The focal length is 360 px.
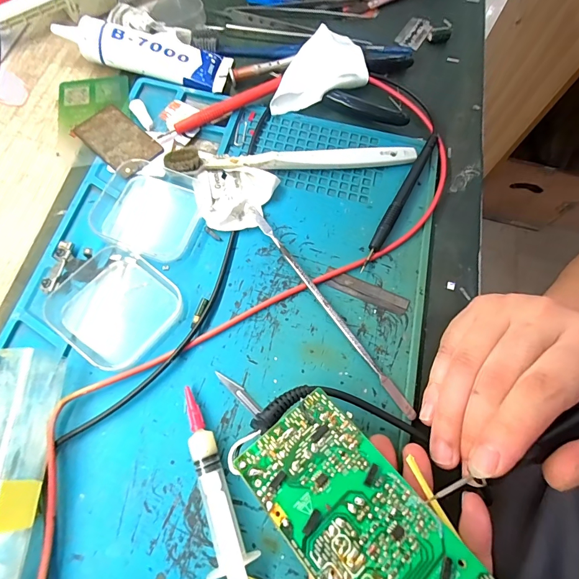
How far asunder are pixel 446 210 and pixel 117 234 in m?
0.234

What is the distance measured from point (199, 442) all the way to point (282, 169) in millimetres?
192

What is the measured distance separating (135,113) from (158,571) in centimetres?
29.8

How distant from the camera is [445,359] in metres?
0.206

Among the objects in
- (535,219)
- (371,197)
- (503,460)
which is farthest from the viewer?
(535,219)

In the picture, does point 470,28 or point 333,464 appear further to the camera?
point 470,28

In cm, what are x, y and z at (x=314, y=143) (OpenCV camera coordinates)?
(1.9, -11.5, 28.5)

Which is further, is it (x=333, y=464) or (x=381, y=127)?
(x=381, y=127)

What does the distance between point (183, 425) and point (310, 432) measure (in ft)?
0.254

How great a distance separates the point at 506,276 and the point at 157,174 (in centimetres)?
117.0

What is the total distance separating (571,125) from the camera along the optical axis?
3.425 feet

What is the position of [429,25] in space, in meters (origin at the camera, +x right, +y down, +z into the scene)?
(0.131, -0.246, 0.338)

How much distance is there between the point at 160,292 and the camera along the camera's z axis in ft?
0.764

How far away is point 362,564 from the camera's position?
5.89 inches

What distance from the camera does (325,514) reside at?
0.159 m

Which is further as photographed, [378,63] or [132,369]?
[378,63]

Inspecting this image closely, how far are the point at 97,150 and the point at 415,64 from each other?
0.269 meters

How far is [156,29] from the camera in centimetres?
29.2

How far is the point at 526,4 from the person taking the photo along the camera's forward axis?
0.880 m

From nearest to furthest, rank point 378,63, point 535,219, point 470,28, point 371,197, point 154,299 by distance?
point 154,299
point 371,197
point 378,63
point 470,28
point 535,219

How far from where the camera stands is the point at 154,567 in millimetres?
182

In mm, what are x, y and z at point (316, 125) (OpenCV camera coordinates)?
(22, -131, 290)

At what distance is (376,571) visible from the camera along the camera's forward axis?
0.148 meters
